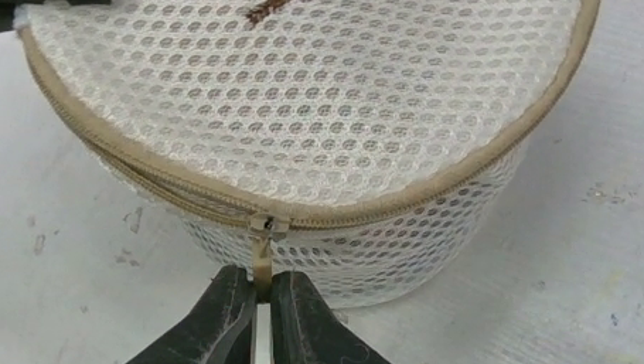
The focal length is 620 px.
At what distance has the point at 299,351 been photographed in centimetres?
9.1

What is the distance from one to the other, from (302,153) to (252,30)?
36mm

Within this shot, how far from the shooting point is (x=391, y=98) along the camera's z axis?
0.509ft

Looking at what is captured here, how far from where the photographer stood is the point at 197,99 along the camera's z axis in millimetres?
150

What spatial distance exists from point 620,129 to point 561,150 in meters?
0.025

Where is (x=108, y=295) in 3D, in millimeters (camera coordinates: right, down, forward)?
(-109, 58, 303)

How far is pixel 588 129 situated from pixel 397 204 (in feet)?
0.543

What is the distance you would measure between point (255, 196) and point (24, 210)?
25.3 cm

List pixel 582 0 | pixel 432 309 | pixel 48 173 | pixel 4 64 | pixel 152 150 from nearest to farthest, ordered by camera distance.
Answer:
pixel 152 150 < pixel 582 0 < pixel 432 309 < pixel 48 173 < pixel 4 64

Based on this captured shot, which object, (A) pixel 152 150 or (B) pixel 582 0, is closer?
(A) pixel 152 150

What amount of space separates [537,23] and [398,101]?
0.141 feet

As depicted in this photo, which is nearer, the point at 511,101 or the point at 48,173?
the point at 511,101

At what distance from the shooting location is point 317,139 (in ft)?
0.486

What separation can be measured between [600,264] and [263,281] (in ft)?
0.553

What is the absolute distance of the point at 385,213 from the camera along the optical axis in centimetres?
14.1

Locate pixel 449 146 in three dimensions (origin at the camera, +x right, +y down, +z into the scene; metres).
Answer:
(0.030, -0.008, 0.147)

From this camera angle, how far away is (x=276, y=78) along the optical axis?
15.4 cm

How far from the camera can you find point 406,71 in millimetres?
158

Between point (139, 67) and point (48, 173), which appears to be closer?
point (139, 67)

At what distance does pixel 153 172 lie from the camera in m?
0.141

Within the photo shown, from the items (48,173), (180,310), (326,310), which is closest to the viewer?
(326,310)

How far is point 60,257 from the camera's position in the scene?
320 millimetres

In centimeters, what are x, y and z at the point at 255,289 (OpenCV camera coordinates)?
(-1.4, 2.3, 12.9)
